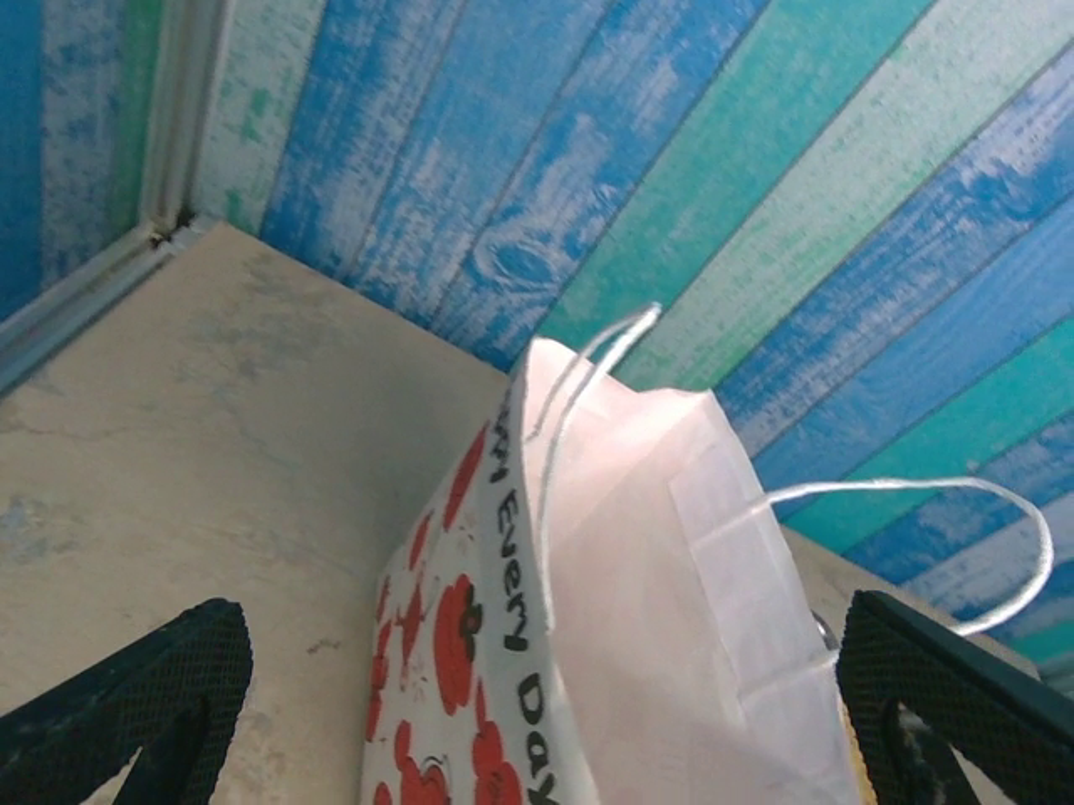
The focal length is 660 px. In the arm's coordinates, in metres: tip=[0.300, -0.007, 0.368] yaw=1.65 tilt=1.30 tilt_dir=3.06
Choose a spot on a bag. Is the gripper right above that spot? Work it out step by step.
Bag: at (635, 661)
Where the gripper would land: below the picture
Offset right in the picture ≈ 0.185 m
Offset up in the picture ≈ 0.118 m
Picture right, in the arm's axes = (cos(yaw), sin(yaw)) = (cos(1.65), sin(1.65)) = (-0.079, 0.997)
Picture up, in the arm's axes = (-sin(yaw), cos(yaw)) = (-0.997, -0.079)
Move = offset right * picture right + offset up * picture up = 0.185 * (-0.079, 0.997) + 0.118 * (-0.997, -0.079) = (-0.132, 0.175) m
Goal = tip + move = (0.300, -0.007) + (-0.132, 0.175) = (0.168, 0.168) m
Distance to move = sqrt((-0.132)^2 + 0.175^2) = 0.219 m
Lined up (within 0.02 m)? 0.219 >= 0.02, so no
